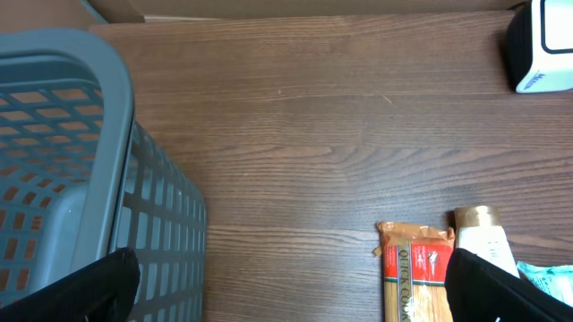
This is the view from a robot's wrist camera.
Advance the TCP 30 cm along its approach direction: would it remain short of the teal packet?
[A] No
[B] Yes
A
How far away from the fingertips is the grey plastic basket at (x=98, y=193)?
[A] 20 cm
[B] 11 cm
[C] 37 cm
B
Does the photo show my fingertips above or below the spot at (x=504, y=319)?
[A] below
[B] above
B
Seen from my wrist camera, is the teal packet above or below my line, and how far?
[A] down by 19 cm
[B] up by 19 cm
A
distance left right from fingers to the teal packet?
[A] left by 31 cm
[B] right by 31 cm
B
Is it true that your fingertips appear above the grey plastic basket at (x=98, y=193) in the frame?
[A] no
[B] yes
A
